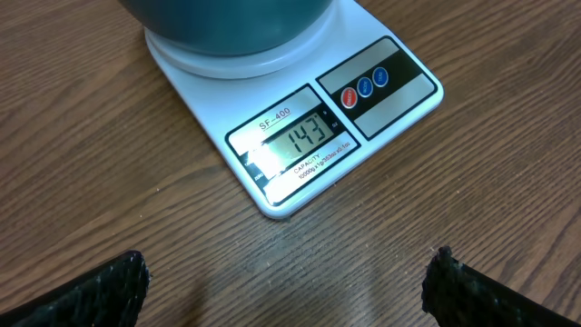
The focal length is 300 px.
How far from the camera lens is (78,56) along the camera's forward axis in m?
0.238

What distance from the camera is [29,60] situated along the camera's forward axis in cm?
23.8

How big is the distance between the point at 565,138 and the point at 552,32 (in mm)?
102

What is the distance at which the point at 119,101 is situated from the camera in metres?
0.220

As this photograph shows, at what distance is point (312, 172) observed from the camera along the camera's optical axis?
0.178 meters

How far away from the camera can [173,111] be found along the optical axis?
0.215 meters

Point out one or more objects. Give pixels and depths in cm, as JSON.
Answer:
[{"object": "display", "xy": [304, 136], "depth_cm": 18.5}, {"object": "scale", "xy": [218, 100], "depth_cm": 19.4}]

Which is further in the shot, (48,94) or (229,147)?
(48,94)

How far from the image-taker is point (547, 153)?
19.7 centimetres

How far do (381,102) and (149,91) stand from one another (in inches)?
6.72

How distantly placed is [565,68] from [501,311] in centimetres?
25.4

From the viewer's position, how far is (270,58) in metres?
0.188

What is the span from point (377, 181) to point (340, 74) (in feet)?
0.247

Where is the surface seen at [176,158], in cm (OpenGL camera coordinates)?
(-7.8, 0.4, -20.0)

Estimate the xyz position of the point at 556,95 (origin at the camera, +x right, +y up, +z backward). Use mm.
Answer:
(195, 51, -215)

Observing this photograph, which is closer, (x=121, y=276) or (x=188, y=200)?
(x=121, y=276)

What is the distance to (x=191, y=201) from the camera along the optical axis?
0.188 metres

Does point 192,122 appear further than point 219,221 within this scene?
Yes
